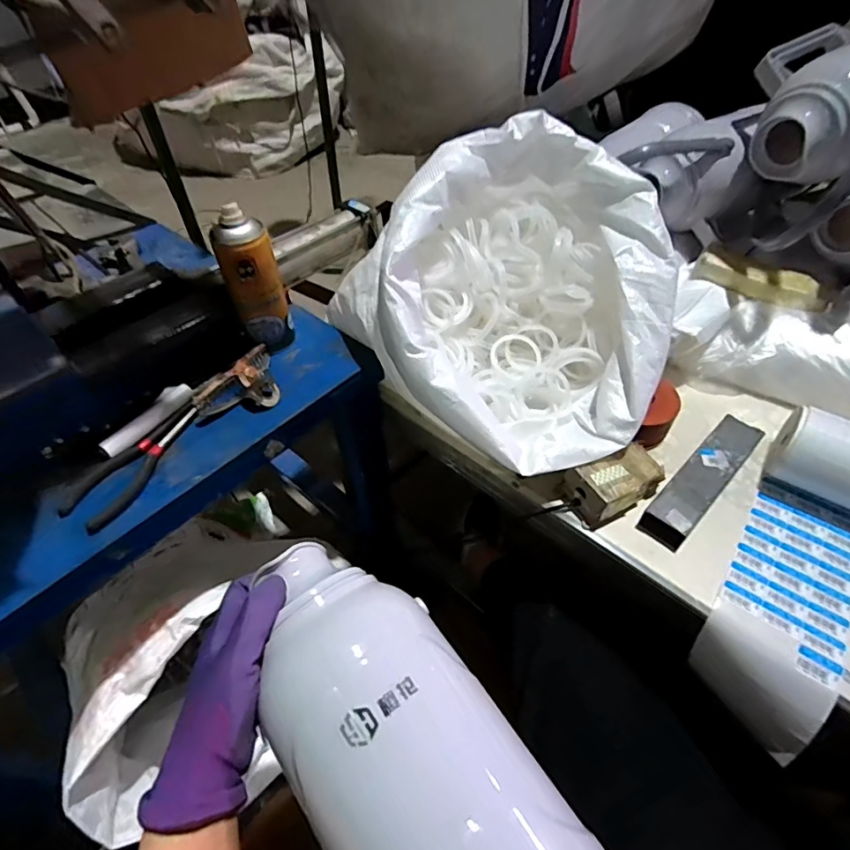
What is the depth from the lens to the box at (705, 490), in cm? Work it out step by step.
Opposite edges: (744, 423), (653, 539)
True size across the line of sight ≈ 17.1 cm
Size in pixels = √((744 - 653)² + (539 - 423)²) = 147 px
Focal length ≈ 490 px
Depth = focal length × true size / size in pixels = 490 × 17.1 / 147 = 57.0 cm
